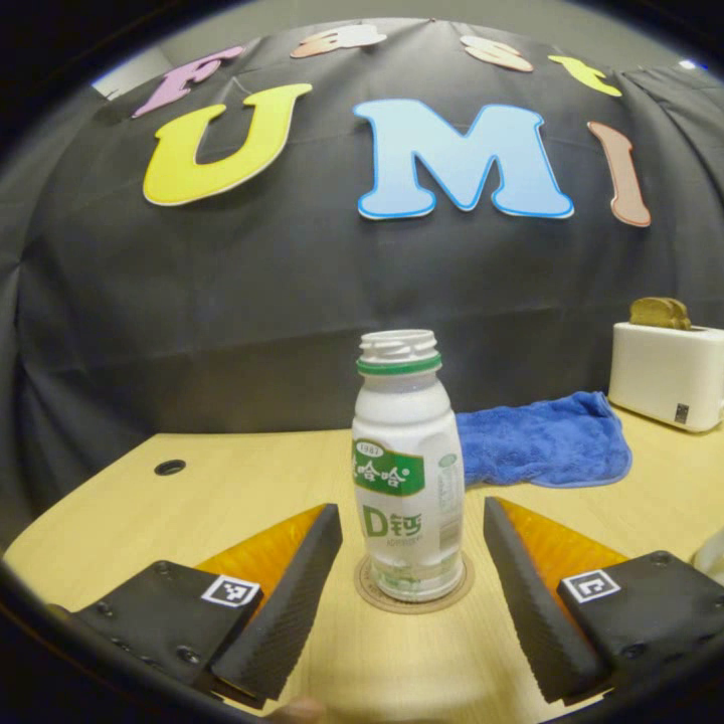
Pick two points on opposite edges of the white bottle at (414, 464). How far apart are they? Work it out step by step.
Physical size ~ 5.4 cm
Endpoints: (352, 471), (462, 460)
Apparent size = sqrt((462 - 352)**2 + (471 - 460)**2) = 111 px
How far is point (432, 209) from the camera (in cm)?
43.8
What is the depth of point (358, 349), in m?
0.48
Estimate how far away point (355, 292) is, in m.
0.46
